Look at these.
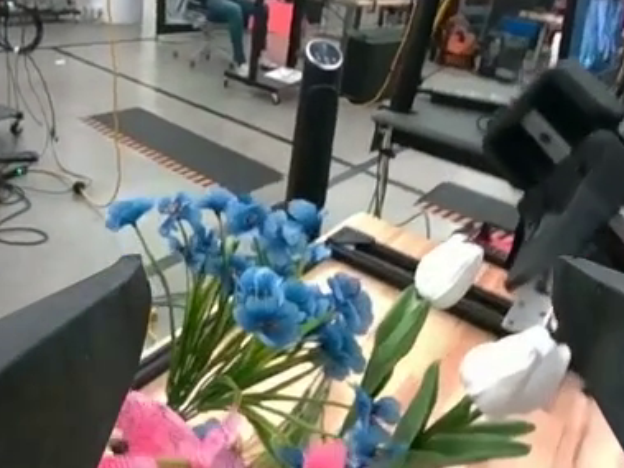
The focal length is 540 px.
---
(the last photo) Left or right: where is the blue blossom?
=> left
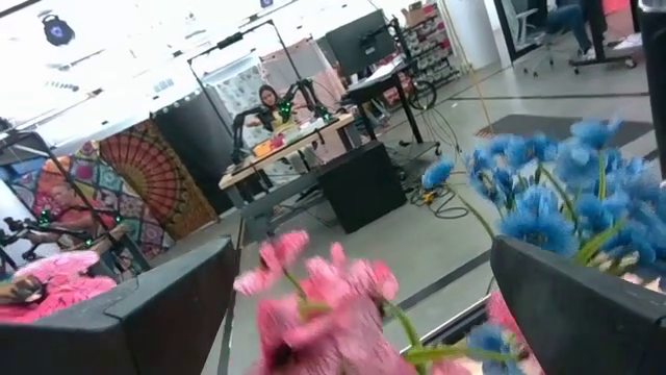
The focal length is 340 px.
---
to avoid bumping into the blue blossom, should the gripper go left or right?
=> left
